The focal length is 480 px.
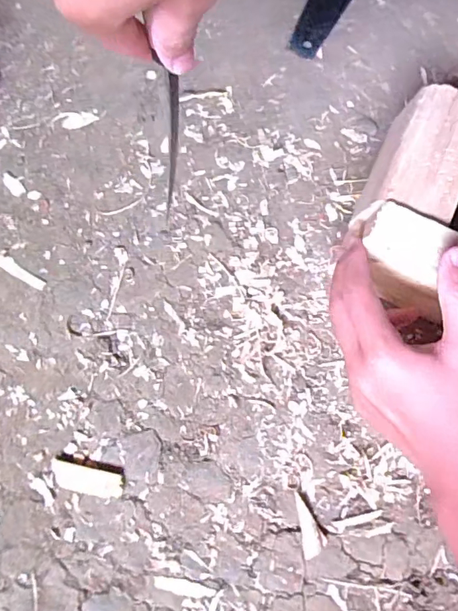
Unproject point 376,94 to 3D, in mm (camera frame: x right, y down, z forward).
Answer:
(146, -209, 465)

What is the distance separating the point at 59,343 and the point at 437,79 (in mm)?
446

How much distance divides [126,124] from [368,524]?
416mm

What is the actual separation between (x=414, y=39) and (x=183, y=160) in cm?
26.5

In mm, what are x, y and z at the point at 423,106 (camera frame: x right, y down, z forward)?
(141, -144, 340)

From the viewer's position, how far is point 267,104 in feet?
1.504

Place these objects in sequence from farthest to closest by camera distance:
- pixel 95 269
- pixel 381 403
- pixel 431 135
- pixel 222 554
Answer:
pixel 95 269 > pixel 222 554 > pixel 431 135 > pixel 381 403

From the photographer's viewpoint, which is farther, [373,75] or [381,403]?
[373,75]

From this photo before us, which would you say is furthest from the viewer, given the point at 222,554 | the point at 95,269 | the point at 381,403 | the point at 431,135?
the point at 95,269

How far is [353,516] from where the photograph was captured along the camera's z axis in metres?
0.391

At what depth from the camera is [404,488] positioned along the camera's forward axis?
15.68 inches

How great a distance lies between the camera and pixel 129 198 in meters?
0.441

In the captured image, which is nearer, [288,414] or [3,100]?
[288,414]

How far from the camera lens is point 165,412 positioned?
15.73 inches

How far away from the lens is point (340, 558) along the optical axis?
0.385 m

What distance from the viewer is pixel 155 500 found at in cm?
38.8

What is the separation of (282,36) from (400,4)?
4.93 inches

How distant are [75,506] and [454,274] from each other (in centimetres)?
32.9

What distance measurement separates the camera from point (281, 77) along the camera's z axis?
1.513 ft

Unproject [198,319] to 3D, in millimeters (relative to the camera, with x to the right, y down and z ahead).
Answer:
(-27, 12, 417)

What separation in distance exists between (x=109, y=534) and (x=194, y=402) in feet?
0.393

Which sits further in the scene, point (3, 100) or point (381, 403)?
point (3, 100)

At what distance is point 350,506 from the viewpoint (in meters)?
0.393
